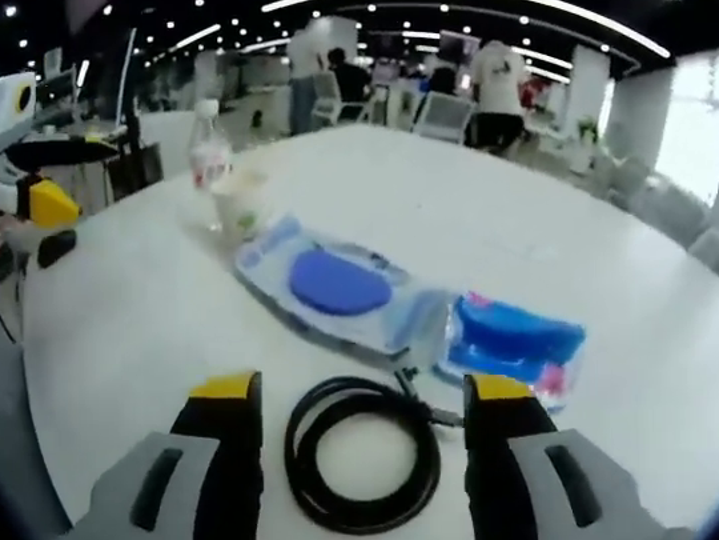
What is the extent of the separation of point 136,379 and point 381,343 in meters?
0.21

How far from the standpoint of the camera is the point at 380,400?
0.591ft

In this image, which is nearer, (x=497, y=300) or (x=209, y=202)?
(x=497, y=300)

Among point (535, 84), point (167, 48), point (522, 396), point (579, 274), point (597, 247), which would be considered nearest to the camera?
point (522, 396)

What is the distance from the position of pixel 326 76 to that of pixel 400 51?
98.9 centimetres

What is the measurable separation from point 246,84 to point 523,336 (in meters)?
6.02

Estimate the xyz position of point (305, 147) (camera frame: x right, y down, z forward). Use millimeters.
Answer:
(-146, -328, 701)

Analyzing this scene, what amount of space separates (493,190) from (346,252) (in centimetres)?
41.0

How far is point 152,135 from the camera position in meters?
1.35

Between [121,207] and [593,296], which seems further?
[121,207]

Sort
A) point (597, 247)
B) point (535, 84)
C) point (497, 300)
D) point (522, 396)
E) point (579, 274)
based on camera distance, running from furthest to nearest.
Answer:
1. point (535, 84)
2. point (597, 247)
3. point (579, 274)
4. point (497, 300)
5. point (522, 396)

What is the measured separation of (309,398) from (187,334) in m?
0.13

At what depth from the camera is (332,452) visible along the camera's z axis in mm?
159

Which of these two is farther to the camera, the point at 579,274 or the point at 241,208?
the point at 579,274

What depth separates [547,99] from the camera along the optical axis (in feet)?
12.65

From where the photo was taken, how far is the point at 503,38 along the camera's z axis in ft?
12.09

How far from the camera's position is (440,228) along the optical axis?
0.40 meters

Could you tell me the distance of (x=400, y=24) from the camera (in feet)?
13.23

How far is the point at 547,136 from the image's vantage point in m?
1.91

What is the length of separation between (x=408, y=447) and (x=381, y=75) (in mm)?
3545

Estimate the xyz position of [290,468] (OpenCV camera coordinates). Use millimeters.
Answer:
(-42, 123, 139)

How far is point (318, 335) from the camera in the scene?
0.24 meters

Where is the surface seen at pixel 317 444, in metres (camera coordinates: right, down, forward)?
(-0.028, 0.118, 0.163)
